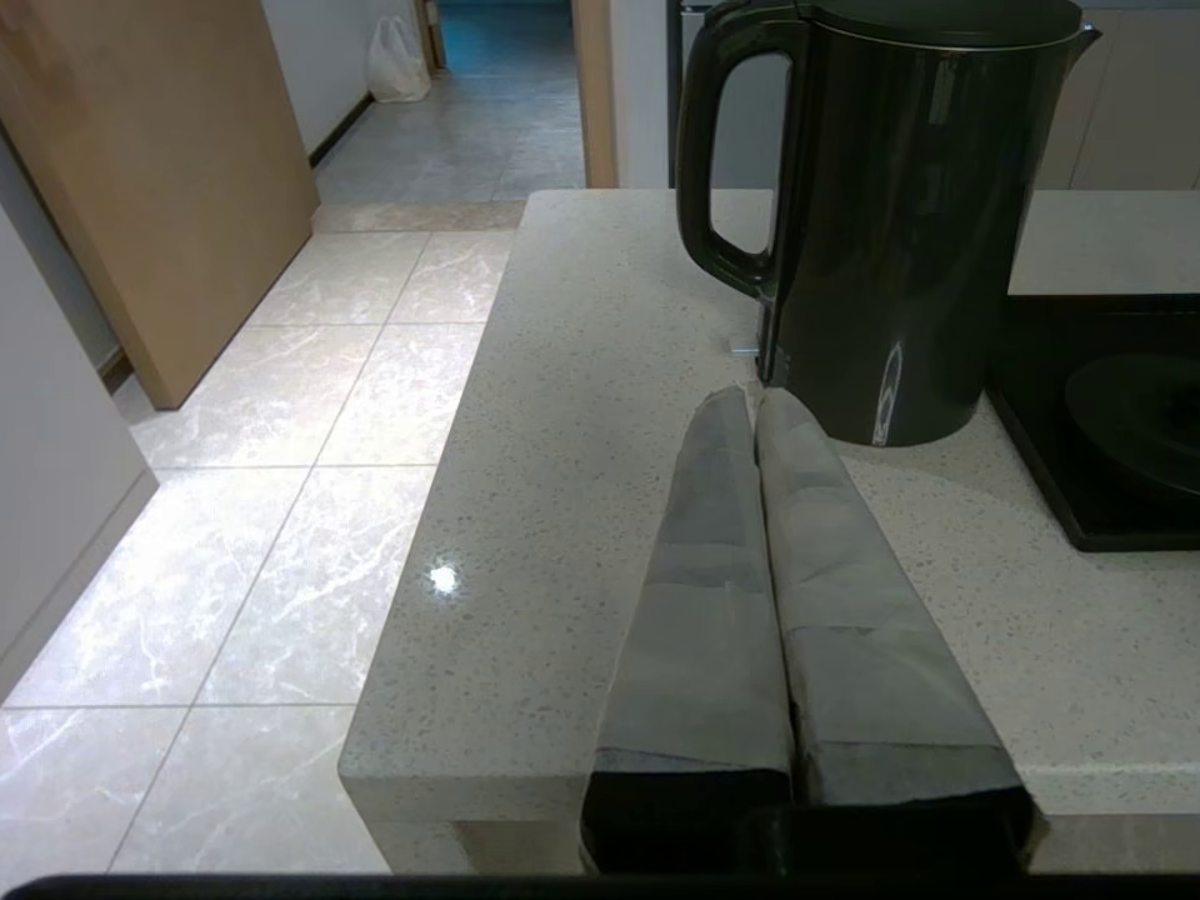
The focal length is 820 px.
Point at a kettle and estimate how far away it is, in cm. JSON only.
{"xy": [928, 76], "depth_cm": 35.3}
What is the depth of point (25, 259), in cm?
141.3
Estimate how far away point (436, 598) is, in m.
0.39
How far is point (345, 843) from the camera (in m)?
1.17
